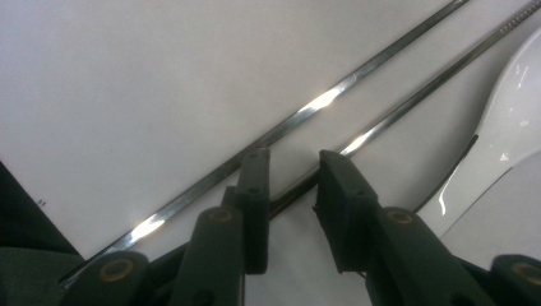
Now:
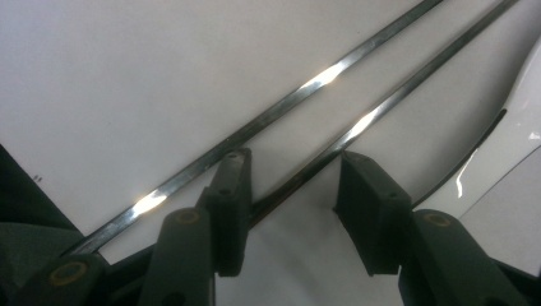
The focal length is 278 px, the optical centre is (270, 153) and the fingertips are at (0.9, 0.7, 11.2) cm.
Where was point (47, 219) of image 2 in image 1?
[47, 243]
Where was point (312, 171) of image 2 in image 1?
[307, 185]
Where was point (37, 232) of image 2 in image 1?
[36, 256]
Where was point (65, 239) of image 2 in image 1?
[64, 262]
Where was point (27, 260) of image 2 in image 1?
[22, 285]
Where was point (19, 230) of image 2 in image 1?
[17, 254]
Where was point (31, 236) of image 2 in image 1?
[29, 261]
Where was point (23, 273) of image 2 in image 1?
[18, 298]
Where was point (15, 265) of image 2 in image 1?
[10, 290]
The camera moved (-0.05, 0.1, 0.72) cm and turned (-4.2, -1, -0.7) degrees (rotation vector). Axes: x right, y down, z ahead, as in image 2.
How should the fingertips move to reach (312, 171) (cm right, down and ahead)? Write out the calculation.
Same point in image 1: (307, 185)
Lens distortion: small
Without the rotation = (307, 185) rotated by (4.2, 1, 0.7) degrees = (311, 165)
Disparity in y = 165 - 171 = -6 px, too small to triangulate
Estimated depth ≈ 10.8 cm
Right of the camera = (x - centre x) * depth / focal length = (312 - 270) * 10.8 / 278 = 1.6 cm
Down from the camera = (y - centre y) * depth / focal length = (171 - 153) * 10.8 / 278 = 0.7 cm
Offset = (right, down, depth) - fingertips = (1.6, 0.7, 10.8) - (0.9, 0.7, 11.2) = (0.7, 0.0, -0.4) cm
Would closing now pinch that exact spot? yes
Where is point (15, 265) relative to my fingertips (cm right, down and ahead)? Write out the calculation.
Same point in image 1: (10, 290)
Lens distortion: small
Without the rotation = (10, 290) rotated by (4.2, 1, 0.7) degrees = (25, 261)
Disparity in x = 25 - 15 = 10 px
Pixels from centre = 25 - 270 = -245 px
Depth = (focal length * move right - pixels from centre * move ahead) / disparity = (278 * (-0.05) - (-245) * 0.72) / 10 = (-13.9 - (-176.4)) / 10 = 162.5 / 10 = 16.2 cm
Right of the camera = (x - centre x) * depth / focal length = (15 - 270) * 16.2 / 278 = -14.9 cm
Down from the camera = (y - centre y) * depth / focal length = (265 - 153) * 16.2 / 278 = 6.5 cm
Offset = (right, down, depth) - fingertips = (-14.9, 6.5, 16.2) - (0.9, 0.7, 11.2) = (-15.8, 5.8, 5.0) cm
Would closing now pinch that exact spot? no
